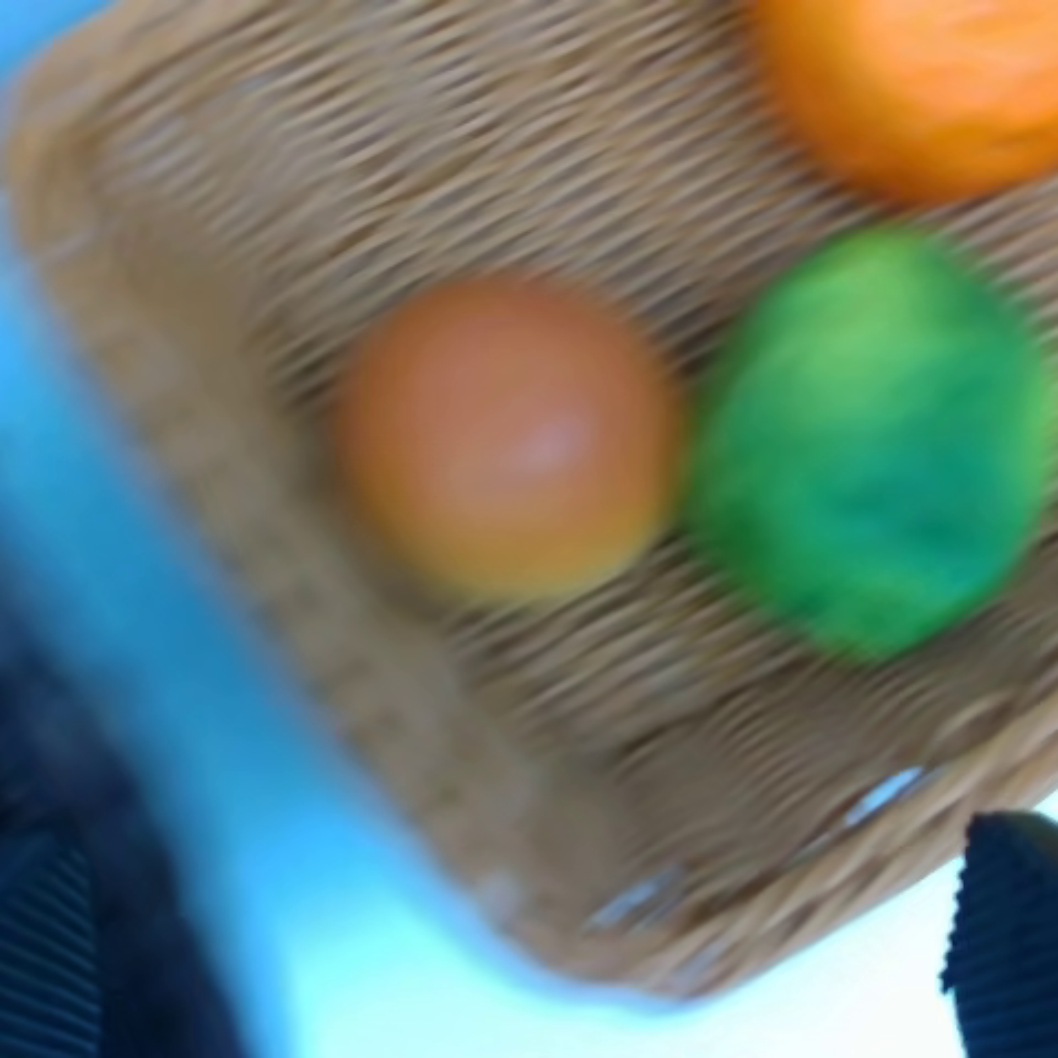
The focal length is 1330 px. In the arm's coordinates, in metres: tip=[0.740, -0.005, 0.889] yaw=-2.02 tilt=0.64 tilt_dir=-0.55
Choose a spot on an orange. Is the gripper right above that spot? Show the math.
Orange: at (924, 100)
Going straight down, the gripper lands at: (461, 858)
Offset right in the picture: about 0.096 m
Offset up in the picture: about 0.148 m
Picture right, in the arm's axes = (cos(yaw), sin(yaw)) = (cos(-2.02), sin(-2.02)) = (-0.434, -0.901)
Picture up, in the arm's axes = (-sin(yaw), cos(yaw)) = (0.901, -0.434)
Move = offset right * picture right + offset up * picture up = 0.096 * (-0.434, -0.901) + 0.148 * (0.901, -0.434) = (0.092, -0.151) m
Goal = tip + move = (0.740, -0.005) + (0.092, -0.151) = (0.832, -0.156) m
Distance to move = sqrt(0.092^2 + (-0.151)^2) = 0.177 m
Lined up (within 0.02 m)? 0.177 >= 0.02, so no
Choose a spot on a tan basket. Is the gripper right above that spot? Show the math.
Tan basket: at (384, 175)
Going straight down, the gripper lands at: (461, 858)
Offset right in the picture: about -0.014 m
Offset up in the picture: about 0.146 m
Picture right, in the arm's axes = (cos(yaw), sin(yaw)) = (cos(-2.02), sin(-2.02)) = (-0.434, -0.901)
Picture up, in the arm's axes = (-sin(yaw), cos(yaw)) = (0.901, -0.434)
Move = offset right * picture right + offset up * picture up = -0.014 * (-0.434, -0.901) + 0.146 * (0.901, -0.434) = (0.138, -0.051) m
Goal = tip + move = (0.740, -0.005) + (0.138, -0.051) = (0.878, -0.056) m
Distance to move = sqrt(0.138^2 + (-0.051)^2) = 0.147 m
Lined up (within 0.02 m)? 0.147 >= 0.02, so no
